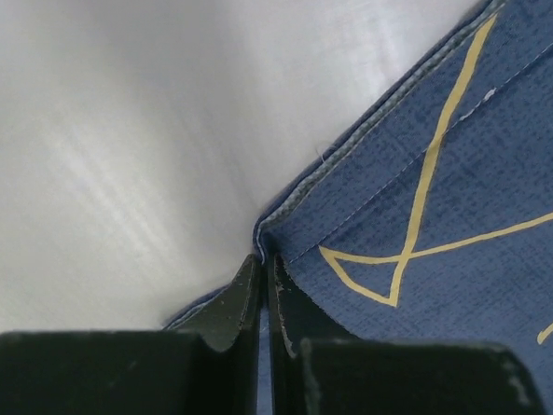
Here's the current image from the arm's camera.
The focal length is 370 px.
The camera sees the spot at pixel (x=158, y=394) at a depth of 3.0 centimetres.
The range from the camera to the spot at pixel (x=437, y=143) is 12.5 centimetres.
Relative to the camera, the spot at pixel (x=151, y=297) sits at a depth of 15.2 centimetres.
